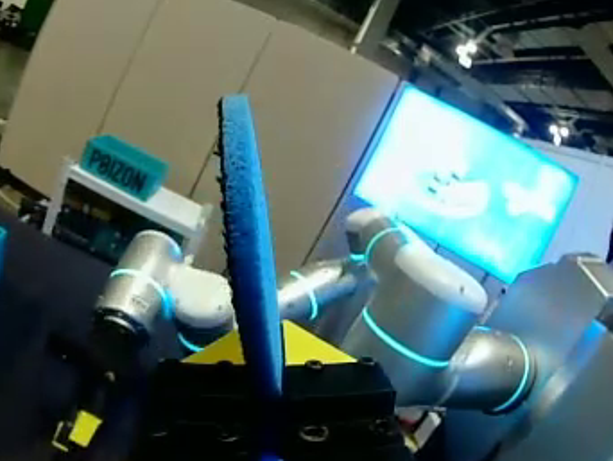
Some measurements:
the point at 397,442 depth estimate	7.3 centimetres
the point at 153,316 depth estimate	51.8 centimetres
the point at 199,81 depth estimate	207.6 centimetres
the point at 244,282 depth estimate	7.7 centimetres
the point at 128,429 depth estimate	58.2 centimetres
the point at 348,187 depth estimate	220.5 centimetres
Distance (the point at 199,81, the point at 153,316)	190.4 centimetres
